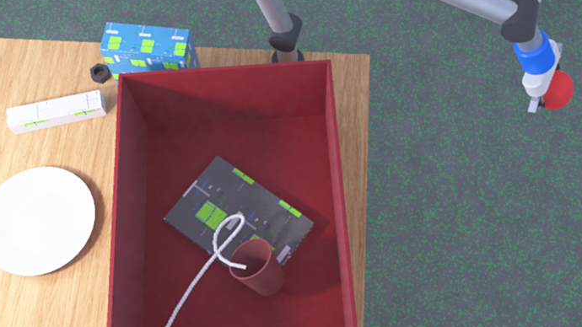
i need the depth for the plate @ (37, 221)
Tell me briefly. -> The plate @ (37, 221) sits 4.6 feet from the camera.
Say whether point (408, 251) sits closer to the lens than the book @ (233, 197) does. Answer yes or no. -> No.
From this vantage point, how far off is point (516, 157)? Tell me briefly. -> Looking through the camera, point (516, 157) is about 7.0 feet away.
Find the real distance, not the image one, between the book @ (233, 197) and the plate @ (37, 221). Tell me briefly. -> Straight-line distance, the book @ (233, 197) to the plate @ (37, 221): 1.3 feet.
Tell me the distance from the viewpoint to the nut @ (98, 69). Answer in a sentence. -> The picture puts the nut @ (98, 69) at a depth of 5.0 feet.
